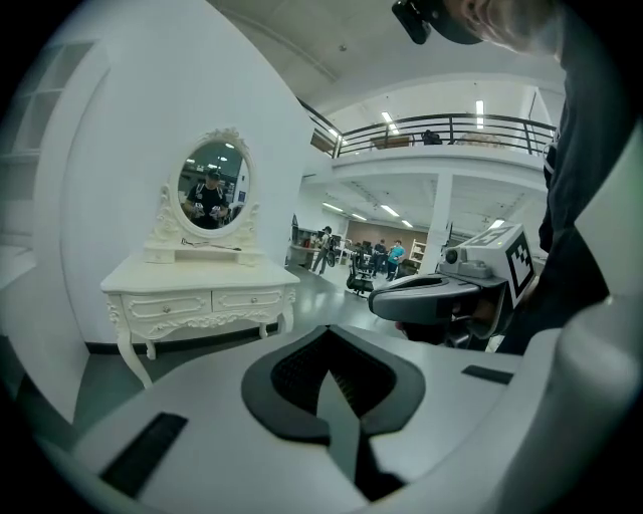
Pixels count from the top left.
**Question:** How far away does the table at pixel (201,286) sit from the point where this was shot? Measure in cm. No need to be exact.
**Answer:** 53 cm.

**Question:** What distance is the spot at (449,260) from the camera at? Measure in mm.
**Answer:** 165 mm.

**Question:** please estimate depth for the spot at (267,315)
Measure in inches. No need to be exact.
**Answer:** 31 in.

